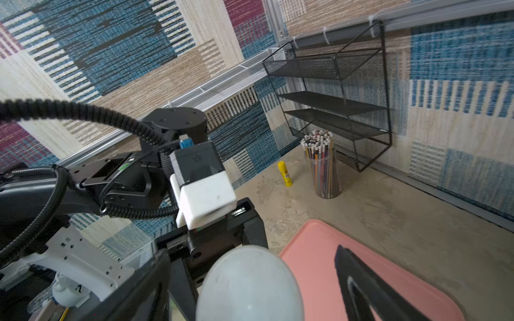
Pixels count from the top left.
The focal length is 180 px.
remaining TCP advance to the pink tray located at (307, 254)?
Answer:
24.5 centimeters.
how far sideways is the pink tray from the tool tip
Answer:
Close to 13.4 centimeters right.
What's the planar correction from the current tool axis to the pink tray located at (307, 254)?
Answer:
Go 13.4 centimeters right and 31.7 centimeters down.
